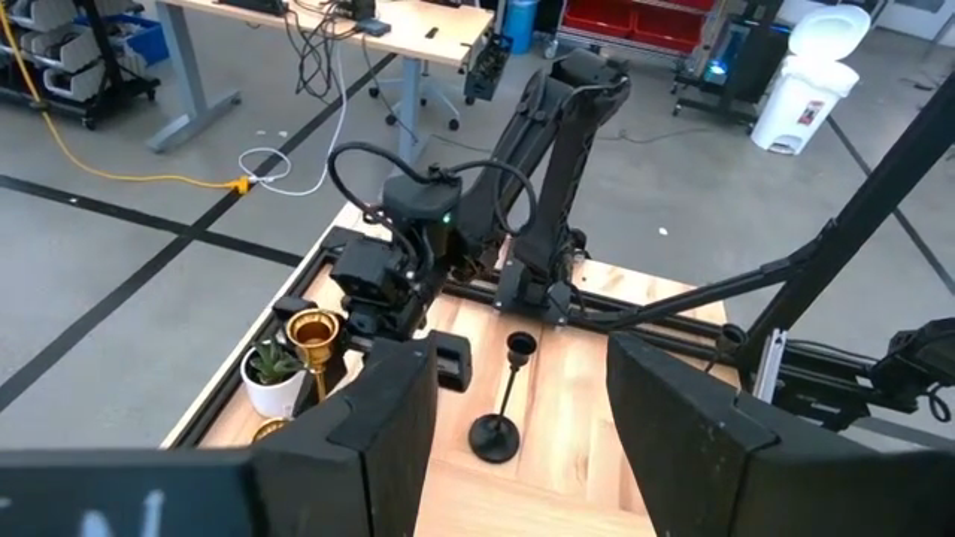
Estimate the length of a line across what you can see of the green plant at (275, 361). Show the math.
True size ~ 5.3 cm
Endpoints: (267, 341), (283, 380)
Apparent size = sqrt((283 - 267)**2 + (380 - 341)**2) = 42 px
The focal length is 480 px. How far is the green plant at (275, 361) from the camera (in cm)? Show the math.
Depth = focal length * true size / apparent size = 480 * 5.3 / 42 = 60.6 cm
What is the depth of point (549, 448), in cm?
65.1
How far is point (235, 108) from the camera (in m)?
2.90
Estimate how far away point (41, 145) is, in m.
2.33
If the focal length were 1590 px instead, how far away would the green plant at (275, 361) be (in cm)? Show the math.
Depth = focal length * true size / apparent size = 1590 * 5.3 / 42 = 200.6 cm
